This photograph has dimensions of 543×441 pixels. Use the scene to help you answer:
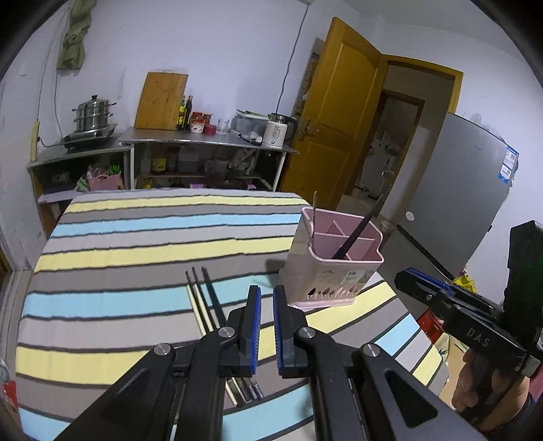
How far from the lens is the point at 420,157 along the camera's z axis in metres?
2.127

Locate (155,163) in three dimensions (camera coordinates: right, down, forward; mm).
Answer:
(-806, -529, 1265)

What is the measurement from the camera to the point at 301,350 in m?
0.073

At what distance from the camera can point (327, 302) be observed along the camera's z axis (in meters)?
0.351

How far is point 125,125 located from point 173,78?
47.7cm

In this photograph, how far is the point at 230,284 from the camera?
341mm

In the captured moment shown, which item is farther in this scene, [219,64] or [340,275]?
[219,64]

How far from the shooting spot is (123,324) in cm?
22.1

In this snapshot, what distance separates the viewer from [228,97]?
1.337 meters

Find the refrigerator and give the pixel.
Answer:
(455, 204)

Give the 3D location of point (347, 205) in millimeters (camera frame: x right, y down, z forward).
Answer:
(1179, -470, 2949)

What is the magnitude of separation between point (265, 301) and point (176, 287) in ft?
0.486

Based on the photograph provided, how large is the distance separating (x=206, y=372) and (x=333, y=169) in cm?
201.4

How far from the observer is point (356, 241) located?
338 mm

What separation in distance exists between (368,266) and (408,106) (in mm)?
3427

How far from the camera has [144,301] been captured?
0.866 ft

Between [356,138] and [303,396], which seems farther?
[356,138]

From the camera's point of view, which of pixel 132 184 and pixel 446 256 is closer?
pixel 446 256
